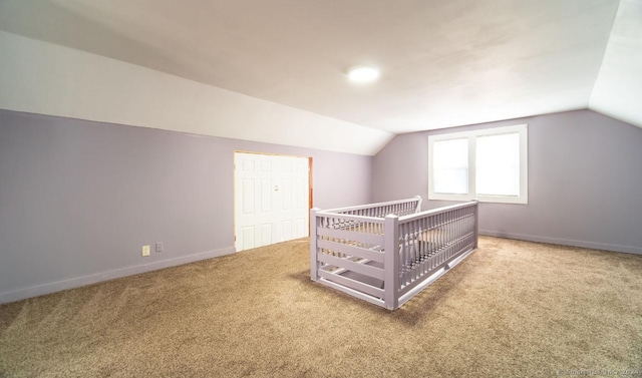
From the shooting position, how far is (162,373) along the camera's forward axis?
5.10 ft

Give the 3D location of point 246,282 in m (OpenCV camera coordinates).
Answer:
(-0.86, 1.07, 2.96)

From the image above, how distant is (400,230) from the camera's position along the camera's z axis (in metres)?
2.43

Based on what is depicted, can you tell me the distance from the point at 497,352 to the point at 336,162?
15.1 ft

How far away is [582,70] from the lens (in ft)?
8.78

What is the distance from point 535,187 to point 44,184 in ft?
23.0

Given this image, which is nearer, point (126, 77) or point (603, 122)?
point (126, 77)

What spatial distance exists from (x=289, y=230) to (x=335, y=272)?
222 centimetres

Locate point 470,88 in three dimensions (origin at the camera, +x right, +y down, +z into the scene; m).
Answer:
(1.88, -1.26, 3.23)

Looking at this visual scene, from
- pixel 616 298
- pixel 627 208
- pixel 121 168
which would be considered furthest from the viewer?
pixel 627 208

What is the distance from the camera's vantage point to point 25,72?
2.29 m

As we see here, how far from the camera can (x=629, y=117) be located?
3594mm

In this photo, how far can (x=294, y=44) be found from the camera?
2.15 metres

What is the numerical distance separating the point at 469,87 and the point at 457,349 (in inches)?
114

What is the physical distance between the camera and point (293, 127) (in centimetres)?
455

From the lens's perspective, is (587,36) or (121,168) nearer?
(587,36)

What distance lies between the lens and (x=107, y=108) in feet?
9.40

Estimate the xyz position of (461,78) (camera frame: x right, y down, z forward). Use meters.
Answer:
(1.59, -1.24, 2.91)

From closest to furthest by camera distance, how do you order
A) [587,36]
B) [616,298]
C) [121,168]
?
1. [587,36]
2. [616,298]
3. [121,168]

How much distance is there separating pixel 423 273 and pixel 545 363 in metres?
1.20

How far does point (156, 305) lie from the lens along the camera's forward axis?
7.91 feet

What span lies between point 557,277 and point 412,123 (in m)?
3.33

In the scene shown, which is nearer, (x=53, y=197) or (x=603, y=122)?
(x=53, y=197)
